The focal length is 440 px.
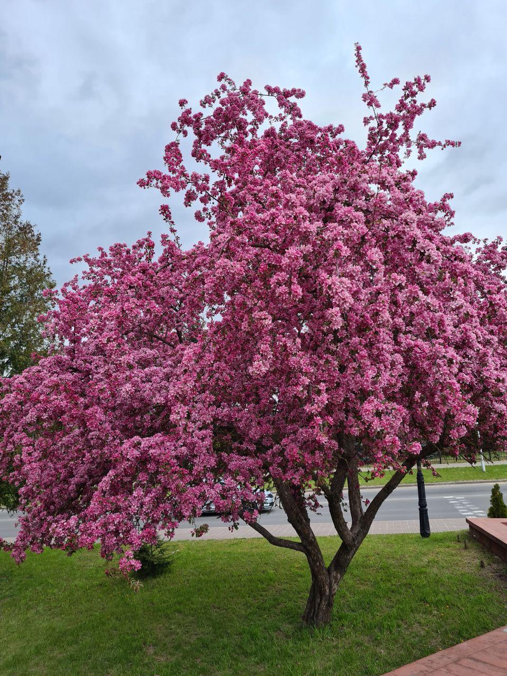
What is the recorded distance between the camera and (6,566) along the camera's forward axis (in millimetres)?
13695

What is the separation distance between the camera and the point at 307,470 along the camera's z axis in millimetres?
5816

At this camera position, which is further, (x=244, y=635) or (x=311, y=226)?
(x=244, y=635)

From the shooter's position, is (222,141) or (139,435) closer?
(139,435)

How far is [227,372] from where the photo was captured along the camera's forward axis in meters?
5.96

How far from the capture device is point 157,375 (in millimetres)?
6262

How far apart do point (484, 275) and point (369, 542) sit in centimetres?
817

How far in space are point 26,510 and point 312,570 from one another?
4.76m

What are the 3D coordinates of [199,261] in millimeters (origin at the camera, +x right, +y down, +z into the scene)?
(-799, -1126, 6477)

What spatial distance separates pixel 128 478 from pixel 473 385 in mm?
4782

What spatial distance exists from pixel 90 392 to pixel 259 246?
3120 millimetres

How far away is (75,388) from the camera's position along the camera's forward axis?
256 inches

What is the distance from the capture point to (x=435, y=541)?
39.0 feet

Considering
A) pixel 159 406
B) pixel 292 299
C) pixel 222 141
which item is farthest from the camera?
pixel 222 141

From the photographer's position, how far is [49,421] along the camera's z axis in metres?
6.51

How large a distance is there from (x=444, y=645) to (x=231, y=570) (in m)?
6.14

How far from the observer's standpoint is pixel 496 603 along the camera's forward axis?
7598 millimetres

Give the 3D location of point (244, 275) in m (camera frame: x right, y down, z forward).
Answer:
(-0.11, -0.81, 5.68)

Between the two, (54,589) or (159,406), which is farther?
(54,589)

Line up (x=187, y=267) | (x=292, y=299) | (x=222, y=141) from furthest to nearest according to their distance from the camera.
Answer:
(x=222, y=141)
(x=187, y=267)
(x=292, y=299)

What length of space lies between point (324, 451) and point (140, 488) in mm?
2436

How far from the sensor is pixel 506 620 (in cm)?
693

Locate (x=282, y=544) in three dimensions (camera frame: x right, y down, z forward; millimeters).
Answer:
(516, 3629, 7723)
